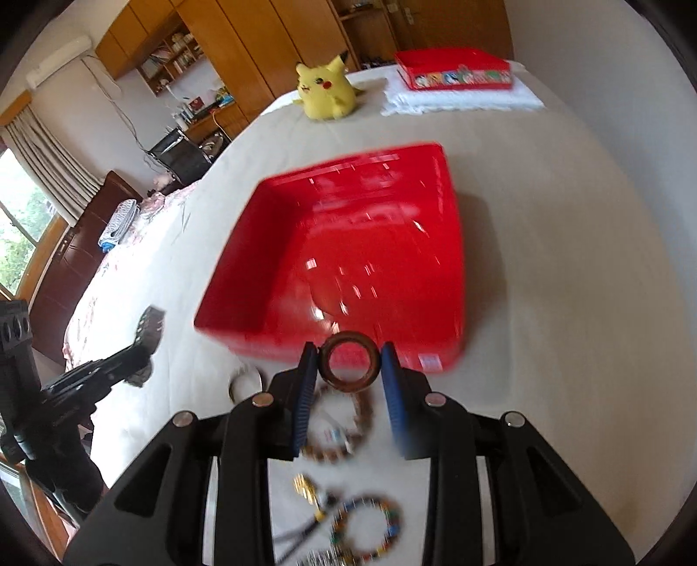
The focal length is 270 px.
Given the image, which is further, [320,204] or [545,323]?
[320,204]

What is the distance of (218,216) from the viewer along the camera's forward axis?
47.5cm

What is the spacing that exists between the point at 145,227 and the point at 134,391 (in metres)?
1.890

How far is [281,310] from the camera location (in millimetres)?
298

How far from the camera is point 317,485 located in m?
0.184

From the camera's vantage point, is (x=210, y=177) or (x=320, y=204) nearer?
(x=320, y=204)

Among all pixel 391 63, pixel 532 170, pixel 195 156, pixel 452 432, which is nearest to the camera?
pixel 452 432

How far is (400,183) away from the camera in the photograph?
1.037 feet

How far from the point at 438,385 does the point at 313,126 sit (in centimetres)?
60.6

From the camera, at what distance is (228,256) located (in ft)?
0.954

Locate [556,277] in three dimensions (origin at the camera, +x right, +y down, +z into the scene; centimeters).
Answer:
(20.2, -0.8, 20.4)

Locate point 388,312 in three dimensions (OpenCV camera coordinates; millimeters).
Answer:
(37, 25, 251)

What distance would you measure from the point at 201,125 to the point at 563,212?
2.825 meters

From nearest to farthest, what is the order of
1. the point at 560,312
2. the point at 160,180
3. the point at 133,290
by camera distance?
the point at 560,312 < the point at 133,290 < the point at 160,180

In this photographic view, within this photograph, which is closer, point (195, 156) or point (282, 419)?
point (282, 419)

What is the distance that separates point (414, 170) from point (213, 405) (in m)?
0.367

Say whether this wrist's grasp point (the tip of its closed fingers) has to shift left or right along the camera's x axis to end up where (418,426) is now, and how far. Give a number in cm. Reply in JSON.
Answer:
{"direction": "right", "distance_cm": 2.0}

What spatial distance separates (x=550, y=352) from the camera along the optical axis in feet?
0.574

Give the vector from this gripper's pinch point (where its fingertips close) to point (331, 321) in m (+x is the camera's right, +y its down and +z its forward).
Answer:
(-0.019, -0.001, 0.139)

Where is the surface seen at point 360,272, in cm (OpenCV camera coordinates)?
(1.1, -1.4, 28.6)

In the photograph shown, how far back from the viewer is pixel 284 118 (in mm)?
678

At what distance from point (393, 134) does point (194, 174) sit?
228.8 centimetres

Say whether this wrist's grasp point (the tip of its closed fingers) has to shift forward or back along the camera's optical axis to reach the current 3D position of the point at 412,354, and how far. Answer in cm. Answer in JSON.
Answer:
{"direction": "forward", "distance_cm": 3.9}

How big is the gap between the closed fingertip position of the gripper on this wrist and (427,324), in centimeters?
12.3

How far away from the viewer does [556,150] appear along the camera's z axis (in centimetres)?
28.5

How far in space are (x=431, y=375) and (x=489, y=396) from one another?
5.4cm

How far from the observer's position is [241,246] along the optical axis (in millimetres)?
312
